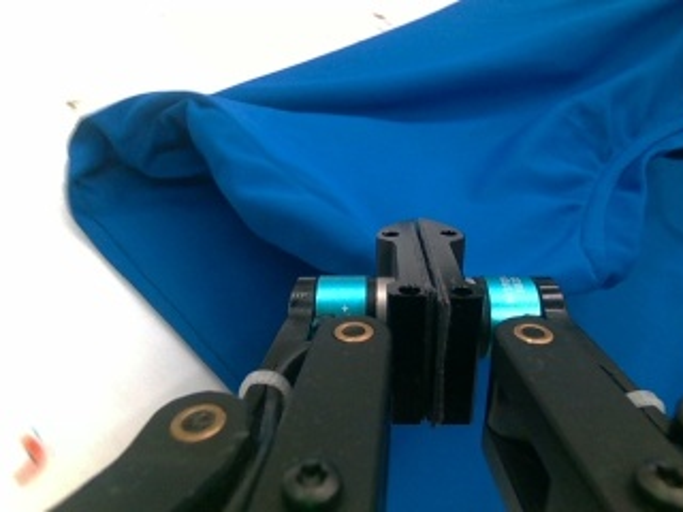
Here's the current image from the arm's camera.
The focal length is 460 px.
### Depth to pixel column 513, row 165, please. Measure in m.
roughly 0.207 meters

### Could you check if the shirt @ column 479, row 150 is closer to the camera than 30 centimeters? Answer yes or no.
yes

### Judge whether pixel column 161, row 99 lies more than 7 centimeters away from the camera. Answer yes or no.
yes

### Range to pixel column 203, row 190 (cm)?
roughly 18.7 centimeters

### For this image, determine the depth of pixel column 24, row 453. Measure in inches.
roughly 5.3 inches

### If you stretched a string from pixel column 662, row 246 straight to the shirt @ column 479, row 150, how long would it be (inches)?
roughly 4.5 inches

